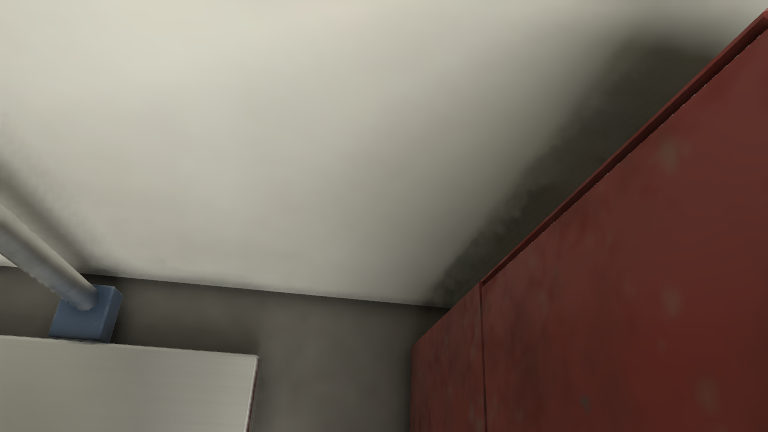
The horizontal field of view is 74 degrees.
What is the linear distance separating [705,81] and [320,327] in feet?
1.967

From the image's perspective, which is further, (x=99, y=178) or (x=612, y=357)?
(x=99, y=178)

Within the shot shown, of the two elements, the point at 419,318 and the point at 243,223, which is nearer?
the point at 243,223

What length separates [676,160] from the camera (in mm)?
228

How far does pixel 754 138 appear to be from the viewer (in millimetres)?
188

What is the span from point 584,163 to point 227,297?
20.65 inches

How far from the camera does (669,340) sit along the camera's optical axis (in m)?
0.220

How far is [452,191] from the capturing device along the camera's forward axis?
1.481 ft

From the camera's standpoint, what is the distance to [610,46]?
0.292 metres

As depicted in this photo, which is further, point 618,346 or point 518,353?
point 518,353

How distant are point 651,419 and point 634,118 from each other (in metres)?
0.207

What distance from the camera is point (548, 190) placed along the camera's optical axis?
44.2cm

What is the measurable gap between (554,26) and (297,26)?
144 millimetres

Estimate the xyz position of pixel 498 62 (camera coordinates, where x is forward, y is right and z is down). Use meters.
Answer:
(0.307, 0.069, -0.093)

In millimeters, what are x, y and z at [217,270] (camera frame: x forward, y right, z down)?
(668, -219, 72)

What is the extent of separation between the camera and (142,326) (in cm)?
68.8

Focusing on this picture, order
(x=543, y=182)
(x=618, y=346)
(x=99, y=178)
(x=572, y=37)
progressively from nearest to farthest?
(x=618, y=346), (x=572, y=37), (x=543, y=182), (x=99, y=178)

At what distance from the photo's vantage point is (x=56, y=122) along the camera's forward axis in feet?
1.262

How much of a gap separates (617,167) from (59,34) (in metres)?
0.332

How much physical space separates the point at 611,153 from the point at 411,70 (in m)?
0.177

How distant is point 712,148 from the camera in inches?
8.19

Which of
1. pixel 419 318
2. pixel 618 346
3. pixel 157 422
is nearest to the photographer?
pixel 618 346

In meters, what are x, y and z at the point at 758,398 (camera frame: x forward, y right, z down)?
(0.174, 0.129, 0.063)
